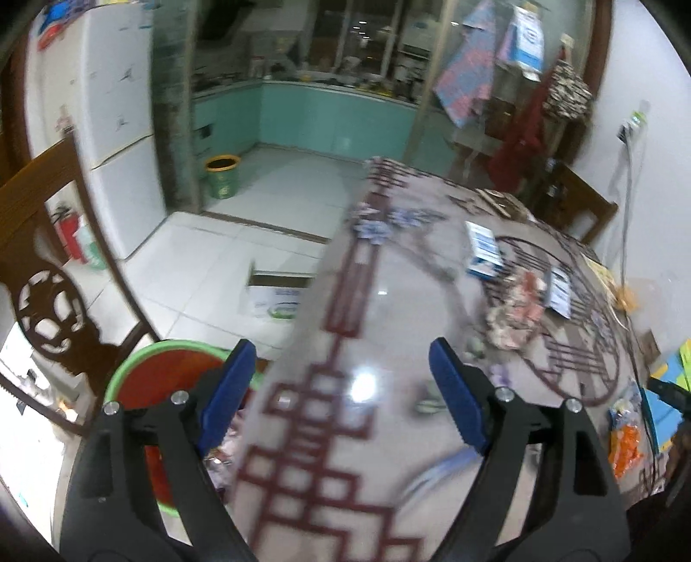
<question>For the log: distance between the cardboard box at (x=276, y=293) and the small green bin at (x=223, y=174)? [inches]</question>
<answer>Just about 43 inches.</answer>
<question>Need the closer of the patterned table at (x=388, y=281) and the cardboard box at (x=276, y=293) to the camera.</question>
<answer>The patterned table is closer.</answer>
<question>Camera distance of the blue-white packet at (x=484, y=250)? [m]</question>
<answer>The depth is 0.40 metres.</answer>
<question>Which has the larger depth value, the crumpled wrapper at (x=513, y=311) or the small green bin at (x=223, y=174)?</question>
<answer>Looks like the small green bin.</answer>
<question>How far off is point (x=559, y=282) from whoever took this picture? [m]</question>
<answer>Approximately 0.39 metres.</answer>
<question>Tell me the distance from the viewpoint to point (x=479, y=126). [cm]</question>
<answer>Depth: 94 centimetres.</answer>
